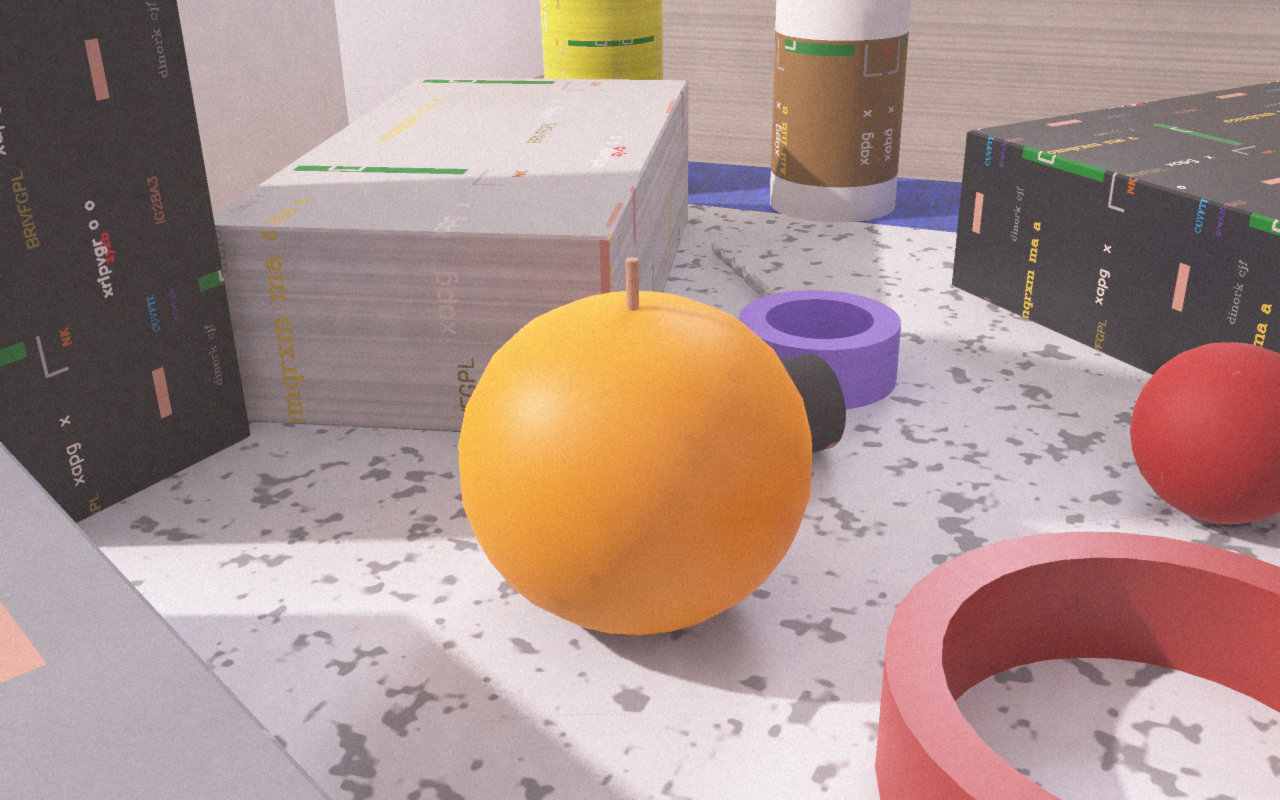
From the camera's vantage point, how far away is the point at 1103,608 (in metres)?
0.244

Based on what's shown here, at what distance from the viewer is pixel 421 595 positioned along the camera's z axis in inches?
10.75

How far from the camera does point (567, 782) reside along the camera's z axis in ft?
0.721

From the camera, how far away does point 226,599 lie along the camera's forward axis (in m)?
0.273

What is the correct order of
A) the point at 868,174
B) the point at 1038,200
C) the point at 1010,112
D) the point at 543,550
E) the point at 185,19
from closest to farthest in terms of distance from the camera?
the point at 543,550 → the point at 1038,200 → the point at 868,174 → the point at 1010,112 → the point at 185,19

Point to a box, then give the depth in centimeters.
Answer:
(446,240), 32.0 centimeters

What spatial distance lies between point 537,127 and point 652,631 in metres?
0.230

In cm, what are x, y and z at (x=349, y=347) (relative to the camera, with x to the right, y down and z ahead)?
(-7.9, -1.4, 33.7)

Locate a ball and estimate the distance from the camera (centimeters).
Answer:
(1213, 433), 27.3 centimeters

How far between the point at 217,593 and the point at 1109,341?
0.271m

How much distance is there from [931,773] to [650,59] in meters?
0.400

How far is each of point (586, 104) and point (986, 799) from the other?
0.329 metres

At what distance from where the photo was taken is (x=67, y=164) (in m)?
0.279

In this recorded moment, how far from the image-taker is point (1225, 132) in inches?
16.17

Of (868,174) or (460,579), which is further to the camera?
(868,174)

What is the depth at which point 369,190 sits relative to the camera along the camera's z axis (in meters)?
0.356

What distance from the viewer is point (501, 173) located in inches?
14.58

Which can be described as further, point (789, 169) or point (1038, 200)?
point (789, 169)

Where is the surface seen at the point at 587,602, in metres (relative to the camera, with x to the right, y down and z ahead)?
(-0.010, 0.038, 0.233)
